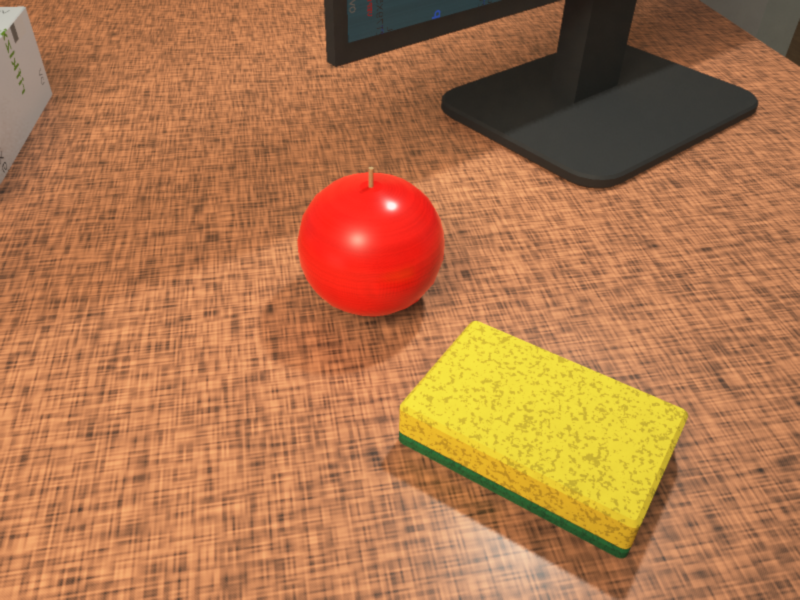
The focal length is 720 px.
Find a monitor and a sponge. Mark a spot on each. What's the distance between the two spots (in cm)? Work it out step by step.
Monitor: at (570, 109), depth ≈ 55.6 cm
Sponge: at (544, 434), depth ≈ 29.5 cm
Gap in the image plane ≈ 21.5 cm
Depth gap = 55.6 − 29.5 = 26.1 cm
Total distance = √(gap in the image plane² + depth gap²) = √(21.5² + 26.1²) = 33.8 cm
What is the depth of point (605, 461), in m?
0.28
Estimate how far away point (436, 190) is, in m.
0.48
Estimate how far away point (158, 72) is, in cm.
61.5
